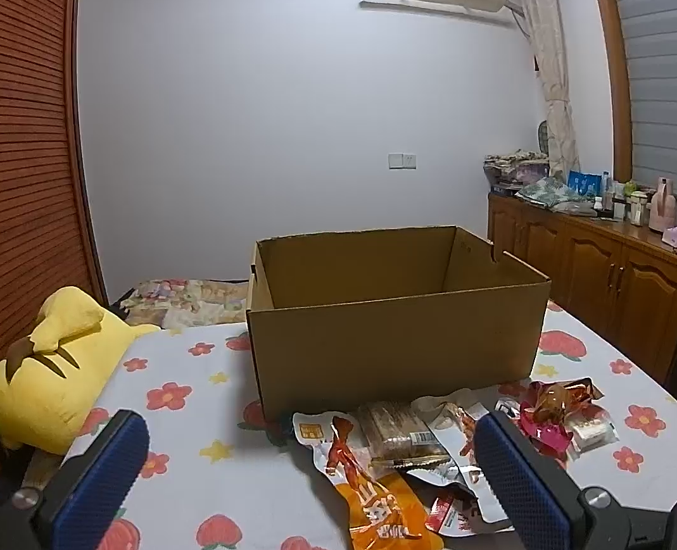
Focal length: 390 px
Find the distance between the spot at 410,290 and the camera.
590 mm.
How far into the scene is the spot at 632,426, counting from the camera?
299 mm.
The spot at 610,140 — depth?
1634 mm.
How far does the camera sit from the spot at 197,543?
220 mm.
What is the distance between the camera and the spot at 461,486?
246 mm.
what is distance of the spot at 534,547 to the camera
64 mm.
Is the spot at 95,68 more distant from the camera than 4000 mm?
Nope.
